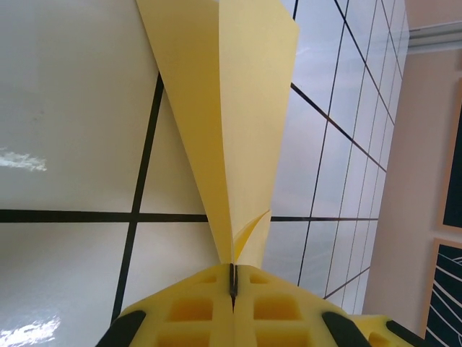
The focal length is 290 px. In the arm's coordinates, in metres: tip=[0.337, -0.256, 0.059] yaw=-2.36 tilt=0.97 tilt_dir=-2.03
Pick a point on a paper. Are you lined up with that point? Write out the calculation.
Paper: at (225, 53)
Going straight down, the gripper lands at: (141, 242)
Gap right in the picture ≈ 0.048 m
Gap up in the picture ≈ 0.082 m
Picture right, in the arm's axes = (cos(yaw), sin(yaw)) = (cos(-2.36), sin(-2.36)) = (-0.710, -0.704)
Picture up, in the arm's axes = (-sin(yaw), cos(yaw)) = (0.704, -0.710)
Move = gap right × picture right + gap up × picture up = 0.048 × (-0.710, -0.704) + 0.082 × (0.704, -0.710) = (0.024, -0.092) m
Target = tip + move = (0.337, -0.256) + (0.024, -0.092) = (0.361, -0.348) m
Distance to move = √(0.024² + (-0.092)²) = 0.095 m
Lined up (within 0.02 m)? 0.095 ≥ 0.02, so no
